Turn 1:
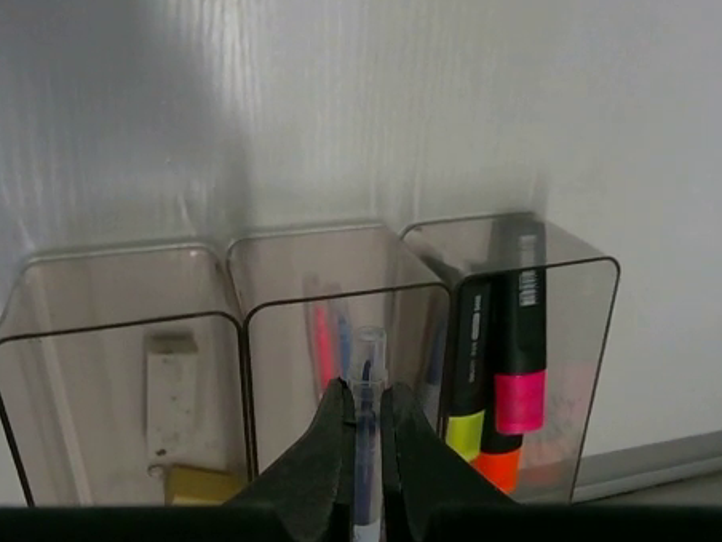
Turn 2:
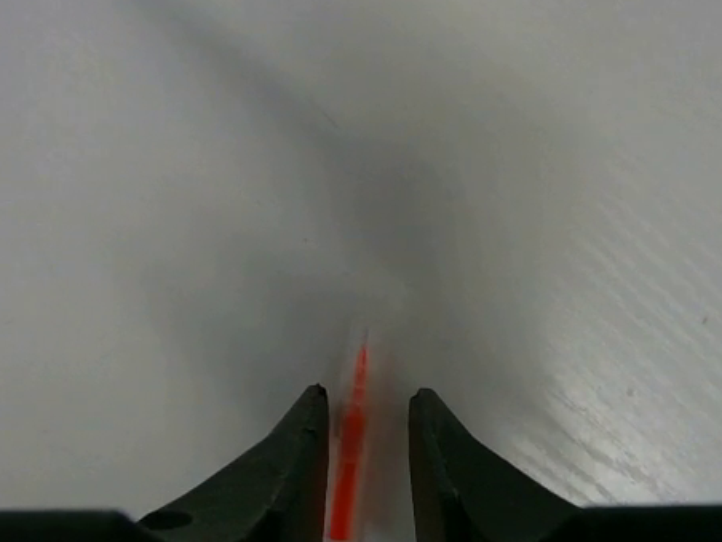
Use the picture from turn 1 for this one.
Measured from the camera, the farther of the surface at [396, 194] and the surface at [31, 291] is the surface at [396, 194].
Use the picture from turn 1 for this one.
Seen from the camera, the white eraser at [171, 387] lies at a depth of 0.27 m.
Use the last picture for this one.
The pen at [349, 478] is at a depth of 0.15 m.
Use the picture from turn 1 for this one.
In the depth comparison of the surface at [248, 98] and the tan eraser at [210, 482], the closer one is the surface at [248, 98].
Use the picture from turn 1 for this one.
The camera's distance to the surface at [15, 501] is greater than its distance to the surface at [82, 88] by 0.05 m.
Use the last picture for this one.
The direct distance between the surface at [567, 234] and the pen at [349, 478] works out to 0.08 m.
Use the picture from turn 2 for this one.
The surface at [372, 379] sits 0.15 m from the camera.
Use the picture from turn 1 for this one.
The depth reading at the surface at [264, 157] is 0.26 m.
